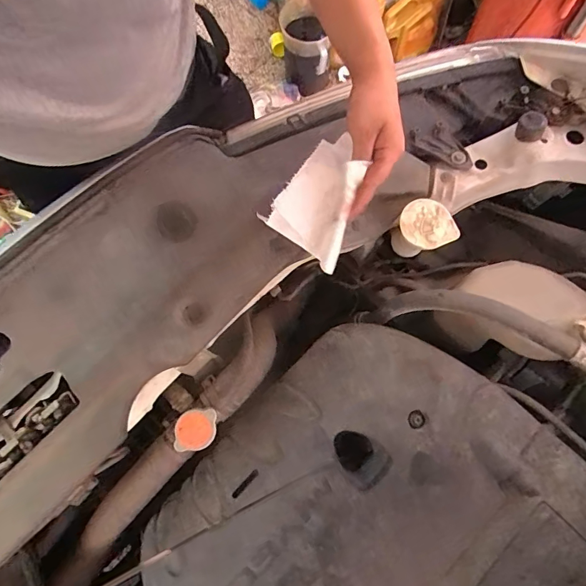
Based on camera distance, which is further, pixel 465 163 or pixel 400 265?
pixel 400 265

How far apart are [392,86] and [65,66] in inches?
12.16

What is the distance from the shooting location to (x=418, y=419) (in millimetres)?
471

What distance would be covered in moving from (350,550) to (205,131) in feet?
1.76

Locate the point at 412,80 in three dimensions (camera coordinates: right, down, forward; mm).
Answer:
(154, -275, 544)

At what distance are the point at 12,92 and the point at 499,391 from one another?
54.2cm

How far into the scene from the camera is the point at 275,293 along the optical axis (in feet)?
2.00

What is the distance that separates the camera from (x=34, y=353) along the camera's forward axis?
48.5 centimetres

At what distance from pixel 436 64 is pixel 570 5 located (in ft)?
2.54

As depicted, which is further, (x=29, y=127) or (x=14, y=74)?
(x=29, y=127)

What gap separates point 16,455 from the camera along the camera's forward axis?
17.74 inches

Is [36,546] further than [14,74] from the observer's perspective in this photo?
Yes

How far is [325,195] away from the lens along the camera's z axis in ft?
1.56

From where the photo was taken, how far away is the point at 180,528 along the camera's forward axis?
479 millimetres

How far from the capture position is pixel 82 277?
1.665 ft

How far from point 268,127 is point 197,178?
12.2cm

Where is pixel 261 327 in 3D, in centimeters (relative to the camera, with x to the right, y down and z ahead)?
(-4.2, 4.6, 55.3)

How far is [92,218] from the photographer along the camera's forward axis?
519 mm

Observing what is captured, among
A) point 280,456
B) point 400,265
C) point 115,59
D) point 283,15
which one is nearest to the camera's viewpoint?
point 115,59

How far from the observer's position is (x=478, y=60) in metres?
0.53

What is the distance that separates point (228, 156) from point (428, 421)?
0.41 m

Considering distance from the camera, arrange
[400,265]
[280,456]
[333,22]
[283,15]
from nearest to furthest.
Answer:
[333,22]
[280,456]
[400,265]
[283,15]

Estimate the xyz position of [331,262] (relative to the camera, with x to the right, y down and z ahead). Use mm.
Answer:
(43, -34, 466)
